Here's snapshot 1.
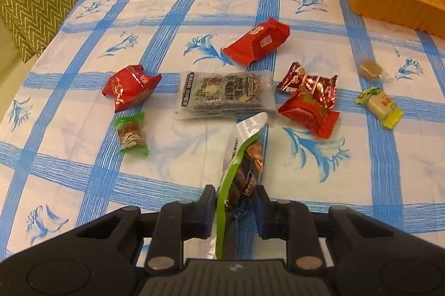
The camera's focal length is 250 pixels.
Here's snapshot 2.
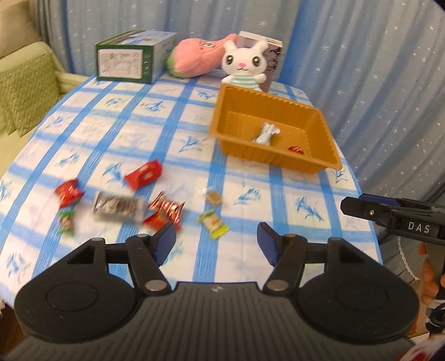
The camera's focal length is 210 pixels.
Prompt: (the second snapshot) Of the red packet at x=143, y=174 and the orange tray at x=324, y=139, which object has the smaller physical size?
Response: the red packet

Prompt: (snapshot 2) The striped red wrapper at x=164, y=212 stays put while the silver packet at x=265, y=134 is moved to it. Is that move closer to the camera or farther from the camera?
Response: closer

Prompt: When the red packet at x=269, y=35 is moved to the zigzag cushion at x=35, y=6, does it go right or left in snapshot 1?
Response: left

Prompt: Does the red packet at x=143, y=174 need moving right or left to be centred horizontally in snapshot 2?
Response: right

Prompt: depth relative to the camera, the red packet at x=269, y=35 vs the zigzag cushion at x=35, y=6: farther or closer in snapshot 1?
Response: closer

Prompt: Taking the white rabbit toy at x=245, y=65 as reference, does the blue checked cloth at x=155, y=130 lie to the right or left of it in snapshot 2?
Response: left

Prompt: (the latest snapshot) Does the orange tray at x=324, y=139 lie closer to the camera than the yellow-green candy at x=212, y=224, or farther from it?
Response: farther

